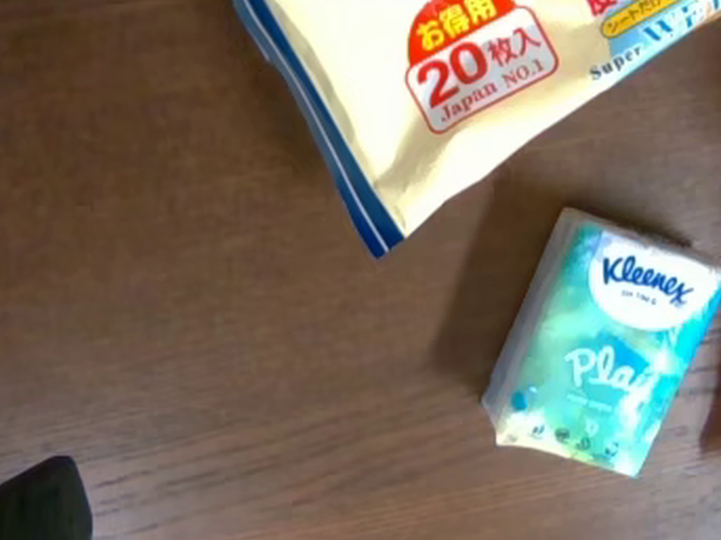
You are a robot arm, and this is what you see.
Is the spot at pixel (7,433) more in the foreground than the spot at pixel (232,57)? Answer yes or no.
no
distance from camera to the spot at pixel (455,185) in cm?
around 19.0 centimeters
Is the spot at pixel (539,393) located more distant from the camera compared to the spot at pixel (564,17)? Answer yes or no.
yes
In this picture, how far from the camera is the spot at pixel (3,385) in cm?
around 23.3 centimeters
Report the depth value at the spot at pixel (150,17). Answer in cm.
around 20.0 centimeters
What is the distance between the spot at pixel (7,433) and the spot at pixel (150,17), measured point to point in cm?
around 14.3 centimeters
